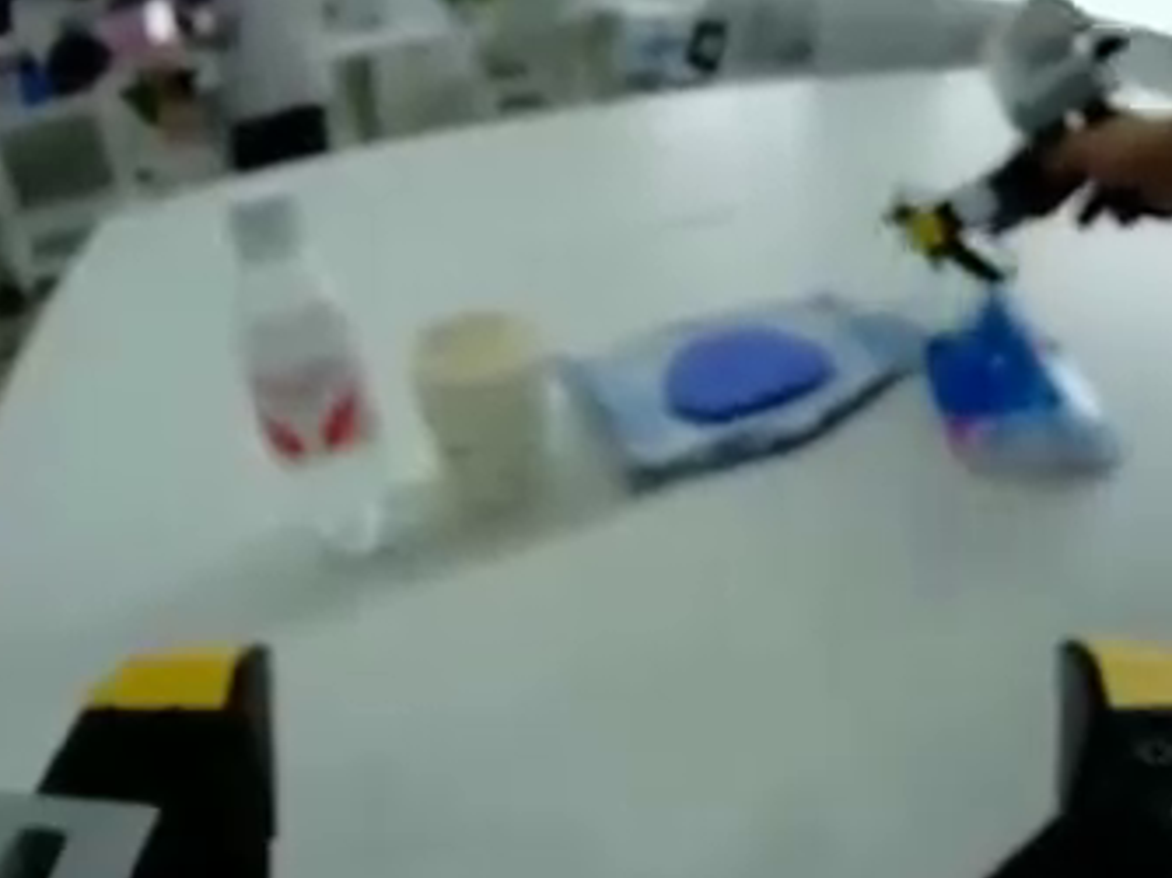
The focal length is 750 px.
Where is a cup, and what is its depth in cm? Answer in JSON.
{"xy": [481, 369], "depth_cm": 33.4}
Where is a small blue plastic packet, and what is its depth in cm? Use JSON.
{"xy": [1019, 411], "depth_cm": 38.4}
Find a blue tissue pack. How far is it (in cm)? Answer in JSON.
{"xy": [715, 393], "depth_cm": 42.8}
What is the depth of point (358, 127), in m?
3.190
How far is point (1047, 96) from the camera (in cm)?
36.1
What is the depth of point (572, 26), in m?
3.212
